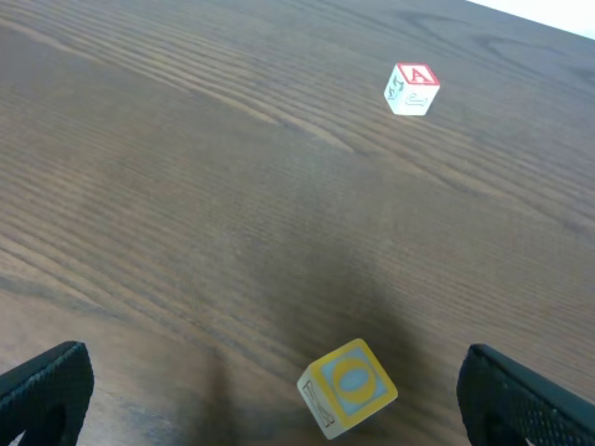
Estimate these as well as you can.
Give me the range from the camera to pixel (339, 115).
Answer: Depth: 33.1 cm.
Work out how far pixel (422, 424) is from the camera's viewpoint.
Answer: The camera is 20.0 cm from pixel (422, 424).
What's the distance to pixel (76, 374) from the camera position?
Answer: About 8.6 cm from the camera.
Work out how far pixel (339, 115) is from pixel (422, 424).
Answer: Just about 22.9 cm.
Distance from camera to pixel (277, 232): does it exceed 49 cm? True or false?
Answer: false
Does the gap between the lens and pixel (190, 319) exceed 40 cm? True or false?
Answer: false
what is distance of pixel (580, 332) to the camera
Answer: Maybe 25.0 cm.
